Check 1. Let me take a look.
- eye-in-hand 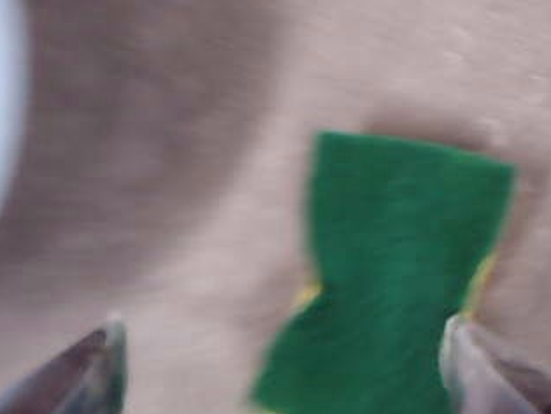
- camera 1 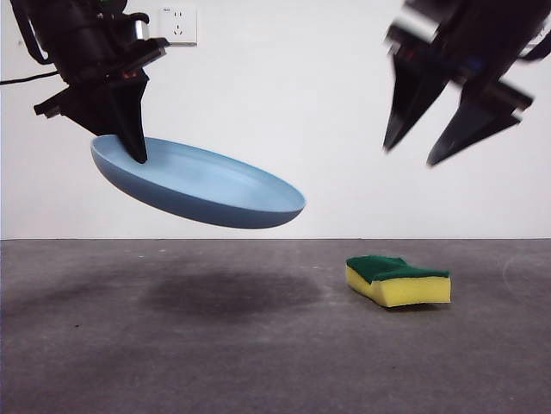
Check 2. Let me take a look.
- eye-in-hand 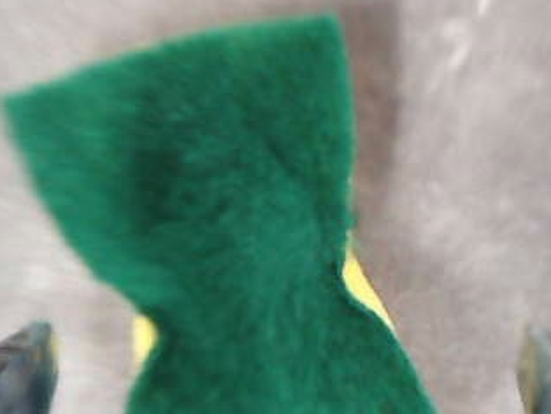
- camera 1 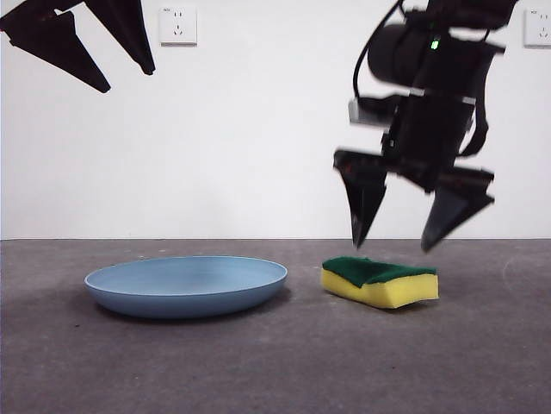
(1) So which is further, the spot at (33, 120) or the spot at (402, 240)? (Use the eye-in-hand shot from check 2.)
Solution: spot at (402, 240)
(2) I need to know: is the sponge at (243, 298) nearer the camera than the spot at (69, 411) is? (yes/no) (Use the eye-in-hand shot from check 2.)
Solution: Yes
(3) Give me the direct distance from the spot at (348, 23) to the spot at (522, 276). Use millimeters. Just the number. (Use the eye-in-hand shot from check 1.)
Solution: 117
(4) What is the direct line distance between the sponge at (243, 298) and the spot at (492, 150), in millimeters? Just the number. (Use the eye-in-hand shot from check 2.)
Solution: 69
